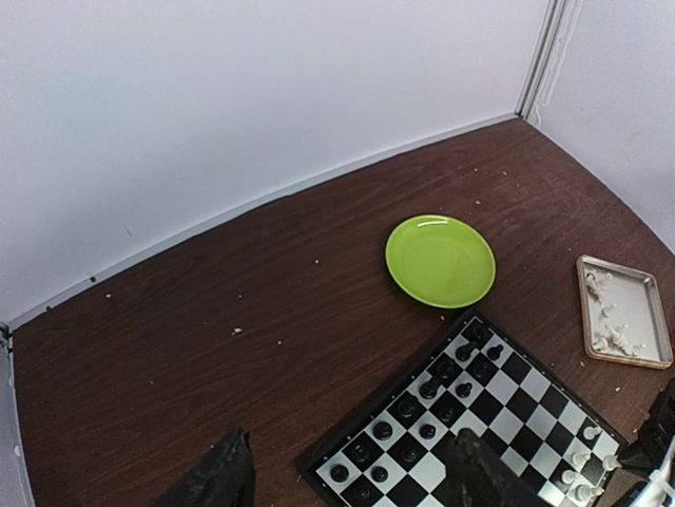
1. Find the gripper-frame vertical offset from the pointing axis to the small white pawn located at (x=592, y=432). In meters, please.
Down: 0.221 meters.
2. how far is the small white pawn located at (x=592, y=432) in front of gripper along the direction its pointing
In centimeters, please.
Approx. 14.6 centimeters.
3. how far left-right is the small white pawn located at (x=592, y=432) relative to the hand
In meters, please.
Right: 0.284 meters.
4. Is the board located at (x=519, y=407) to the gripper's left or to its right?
Right.
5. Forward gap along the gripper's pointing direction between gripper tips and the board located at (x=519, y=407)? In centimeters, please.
Approx. 18.5 centimeters.
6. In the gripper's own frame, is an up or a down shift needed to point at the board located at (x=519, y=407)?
Down.
